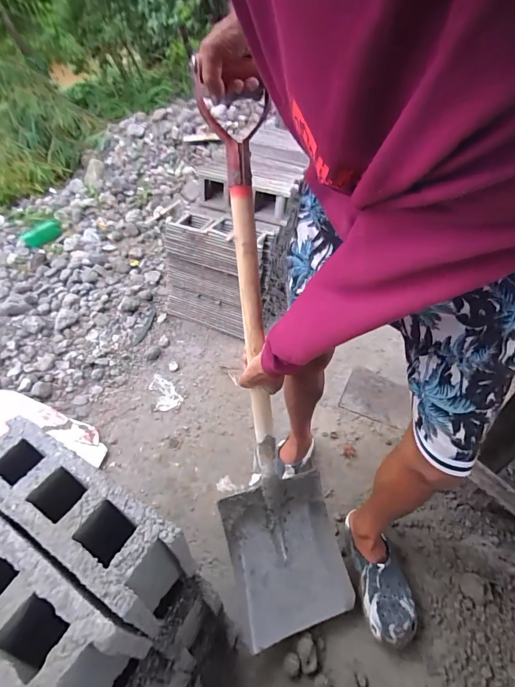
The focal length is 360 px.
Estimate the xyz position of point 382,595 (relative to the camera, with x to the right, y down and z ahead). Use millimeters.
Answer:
(268, 540, 767)

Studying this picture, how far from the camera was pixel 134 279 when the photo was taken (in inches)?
69.09

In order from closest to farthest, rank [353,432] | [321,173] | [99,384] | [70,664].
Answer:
[321,173] < [70,664] < [353,432] < [99,384]

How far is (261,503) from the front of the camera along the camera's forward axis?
0.775 meters

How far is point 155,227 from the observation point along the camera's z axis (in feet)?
6.920

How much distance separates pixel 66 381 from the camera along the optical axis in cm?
127.0

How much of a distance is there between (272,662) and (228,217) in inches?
50.49

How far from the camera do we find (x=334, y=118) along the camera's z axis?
19.2cm

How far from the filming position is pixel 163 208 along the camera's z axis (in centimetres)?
219.6

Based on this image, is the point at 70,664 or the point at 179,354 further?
the point at 179,354

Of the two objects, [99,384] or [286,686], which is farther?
[99,384]

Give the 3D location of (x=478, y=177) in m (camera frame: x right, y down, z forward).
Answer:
(0.089, -0.066, 0.143)

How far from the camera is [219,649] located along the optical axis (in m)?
0.756

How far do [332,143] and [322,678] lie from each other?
94.5 centimetres

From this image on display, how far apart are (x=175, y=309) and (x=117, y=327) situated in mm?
246

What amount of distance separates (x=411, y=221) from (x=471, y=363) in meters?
0.308

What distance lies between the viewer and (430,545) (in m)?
0.892

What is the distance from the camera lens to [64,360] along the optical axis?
4.392ft

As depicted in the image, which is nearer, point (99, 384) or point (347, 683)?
point (347, 683)

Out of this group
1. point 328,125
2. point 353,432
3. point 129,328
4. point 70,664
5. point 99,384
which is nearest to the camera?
point 328,125

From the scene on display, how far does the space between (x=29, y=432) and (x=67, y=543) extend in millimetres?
234

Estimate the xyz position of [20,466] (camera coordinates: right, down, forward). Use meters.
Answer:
(-0.399, 0.207, 0.604)

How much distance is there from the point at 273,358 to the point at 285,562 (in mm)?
513
